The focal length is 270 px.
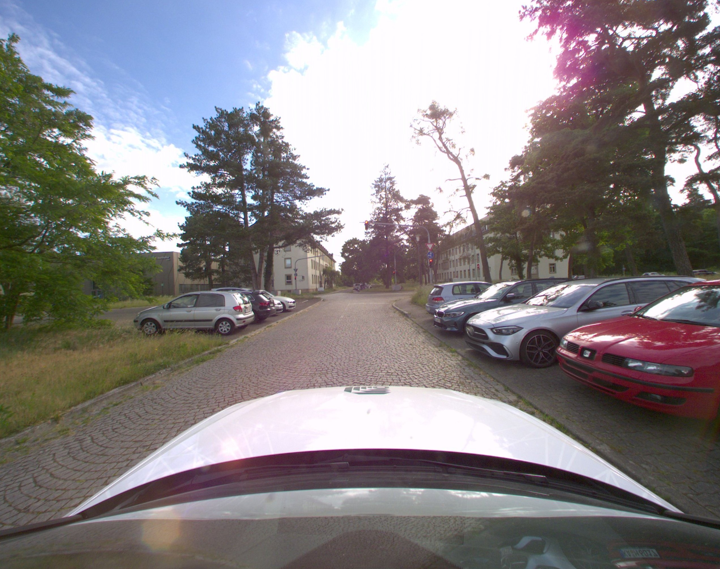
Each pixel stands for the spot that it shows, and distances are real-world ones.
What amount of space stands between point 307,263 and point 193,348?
52283mm

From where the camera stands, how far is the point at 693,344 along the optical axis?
268 centimetres

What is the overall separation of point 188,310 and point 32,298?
4082 mm

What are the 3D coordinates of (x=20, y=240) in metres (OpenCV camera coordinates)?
(-9.80, -1.25, 8.04)

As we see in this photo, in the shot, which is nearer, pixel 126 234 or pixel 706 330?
pixel 706 330

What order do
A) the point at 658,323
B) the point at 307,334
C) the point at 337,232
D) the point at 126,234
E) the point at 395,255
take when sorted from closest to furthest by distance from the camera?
1. the point at 658,323
2. the point at 307,334
3. the point at 126,234
4. the point at 337,232
5. the point at 395,255

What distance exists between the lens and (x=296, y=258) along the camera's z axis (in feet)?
192

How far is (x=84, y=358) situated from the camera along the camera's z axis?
644 centimetres

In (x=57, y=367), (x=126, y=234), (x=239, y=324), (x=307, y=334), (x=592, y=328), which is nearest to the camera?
(x=592, y=328)

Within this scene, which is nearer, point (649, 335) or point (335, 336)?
point (649, 335)

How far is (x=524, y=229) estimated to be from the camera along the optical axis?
11081 millimetres

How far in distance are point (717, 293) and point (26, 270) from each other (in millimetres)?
13031

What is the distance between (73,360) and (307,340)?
5.24 m

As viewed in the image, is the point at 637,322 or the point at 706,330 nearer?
the point at 706,330

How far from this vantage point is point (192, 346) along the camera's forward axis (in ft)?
22.1

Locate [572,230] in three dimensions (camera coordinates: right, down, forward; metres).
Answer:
(19.64, -4.97, 25.14)

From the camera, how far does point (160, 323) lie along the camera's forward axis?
366 inches

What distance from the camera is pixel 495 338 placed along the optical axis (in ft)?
16.3

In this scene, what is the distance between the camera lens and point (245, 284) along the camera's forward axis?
52.9 meters

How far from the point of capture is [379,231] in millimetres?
54715

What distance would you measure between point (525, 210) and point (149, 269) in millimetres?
15313

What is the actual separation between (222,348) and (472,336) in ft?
21.3

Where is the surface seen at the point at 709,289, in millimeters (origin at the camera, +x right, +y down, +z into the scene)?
(5053, 74, 3912)
